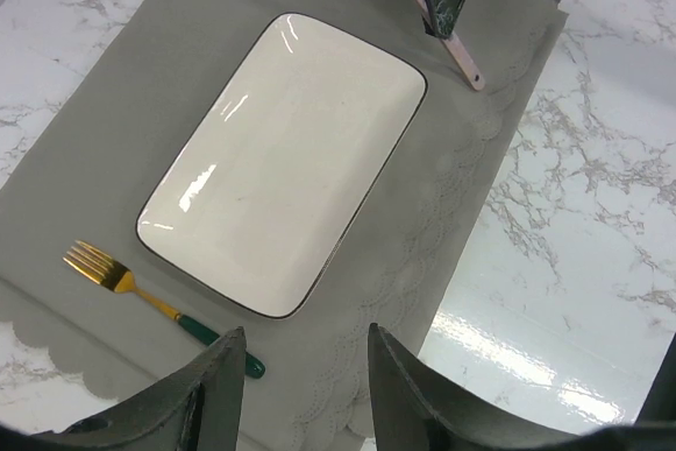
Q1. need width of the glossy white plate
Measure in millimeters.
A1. 156 millimetres

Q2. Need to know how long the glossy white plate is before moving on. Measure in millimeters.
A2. 250 millimetres

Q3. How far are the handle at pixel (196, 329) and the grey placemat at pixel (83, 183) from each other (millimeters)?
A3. 171 millimetres

